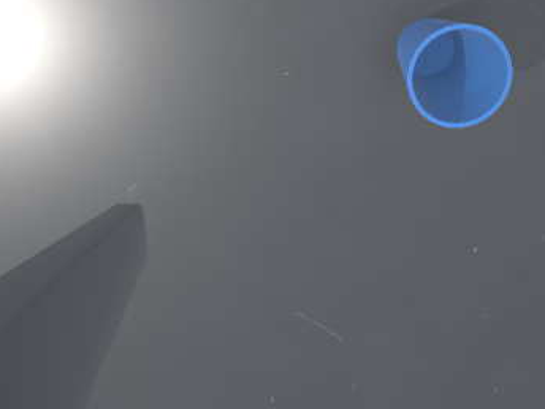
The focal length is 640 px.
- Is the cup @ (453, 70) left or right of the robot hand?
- Right.
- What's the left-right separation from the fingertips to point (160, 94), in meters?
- Left 0.152 meters.
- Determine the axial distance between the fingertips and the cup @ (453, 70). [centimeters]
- 34.3 centimeters.
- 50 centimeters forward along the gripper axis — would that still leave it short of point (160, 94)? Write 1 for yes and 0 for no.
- 0
